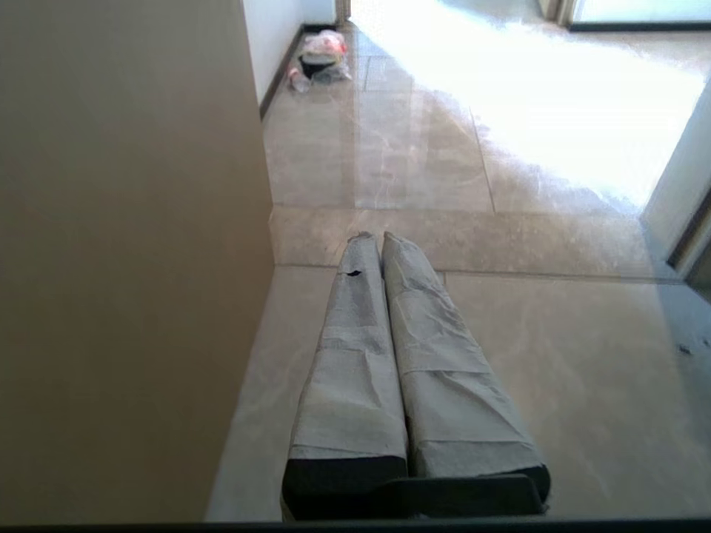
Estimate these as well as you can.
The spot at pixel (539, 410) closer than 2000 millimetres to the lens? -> yes
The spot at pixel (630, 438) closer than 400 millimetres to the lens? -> no
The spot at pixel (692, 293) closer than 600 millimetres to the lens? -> no
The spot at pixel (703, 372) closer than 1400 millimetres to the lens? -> yes
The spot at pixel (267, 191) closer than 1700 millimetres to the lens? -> yes
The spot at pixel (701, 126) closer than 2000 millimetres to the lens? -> yes
